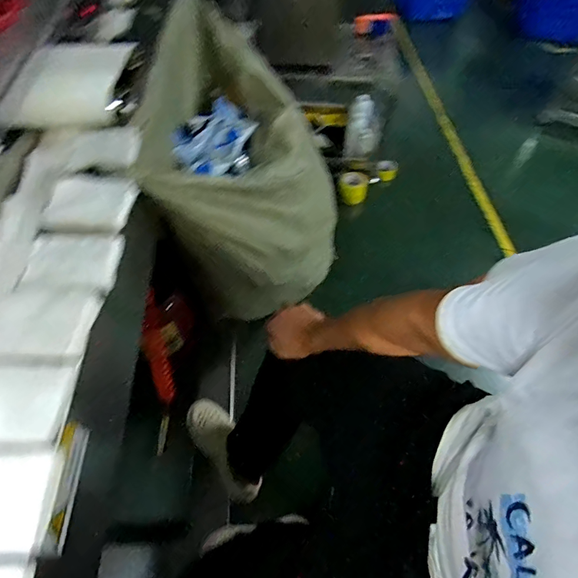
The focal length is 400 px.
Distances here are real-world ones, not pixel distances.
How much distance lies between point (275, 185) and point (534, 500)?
0.687 metres

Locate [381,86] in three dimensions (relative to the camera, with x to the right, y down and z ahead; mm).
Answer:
(404, -882, 1744)

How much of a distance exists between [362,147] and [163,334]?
1.420 metres

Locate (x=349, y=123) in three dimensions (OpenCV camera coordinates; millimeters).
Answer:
(301, -824, 1994)

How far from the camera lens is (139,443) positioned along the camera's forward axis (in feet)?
3.586

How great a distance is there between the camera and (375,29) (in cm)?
157.8

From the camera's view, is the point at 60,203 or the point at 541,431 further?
the point at 60,203

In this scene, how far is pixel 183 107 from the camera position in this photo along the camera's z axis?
0.989 meters

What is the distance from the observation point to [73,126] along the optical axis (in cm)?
64.7

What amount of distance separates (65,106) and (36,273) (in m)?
0.359

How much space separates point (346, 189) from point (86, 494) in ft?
4.956

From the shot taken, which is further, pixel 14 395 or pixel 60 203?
pixel 60 203

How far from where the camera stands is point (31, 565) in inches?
12.21

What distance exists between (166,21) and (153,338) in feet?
2.677

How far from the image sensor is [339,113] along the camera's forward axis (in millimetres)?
1984

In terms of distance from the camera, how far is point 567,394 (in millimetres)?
242

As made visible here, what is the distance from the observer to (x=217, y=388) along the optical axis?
1.214 m

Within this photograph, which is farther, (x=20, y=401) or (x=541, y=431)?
(x=20, y=401)

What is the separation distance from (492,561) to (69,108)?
2.626 ft

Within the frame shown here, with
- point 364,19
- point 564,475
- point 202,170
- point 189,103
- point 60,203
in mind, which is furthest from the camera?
point 364,19

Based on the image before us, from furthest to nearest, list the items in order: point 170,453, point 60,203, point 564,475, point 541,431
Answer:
point 170,453
point 60,203
point 541,431
point 564,475

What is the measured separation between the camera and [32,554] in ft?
1.021

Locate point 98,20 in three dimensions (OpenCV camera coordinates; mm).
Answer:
(-444, -624, 922)
